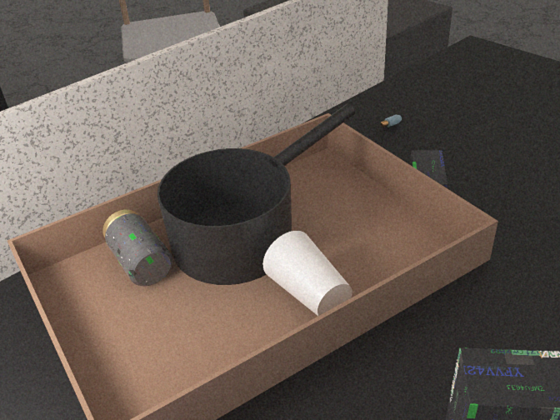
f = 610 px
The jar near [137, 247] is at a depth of 874 millimetres.
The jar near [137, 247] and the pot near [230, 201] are 220 millimetres apart.
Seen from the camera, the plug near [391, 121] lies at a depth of 1219 millimetres.
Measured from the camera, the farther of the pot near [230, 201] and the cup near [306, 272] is the pot.
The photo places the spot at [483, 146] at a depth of 1155 millimetres.
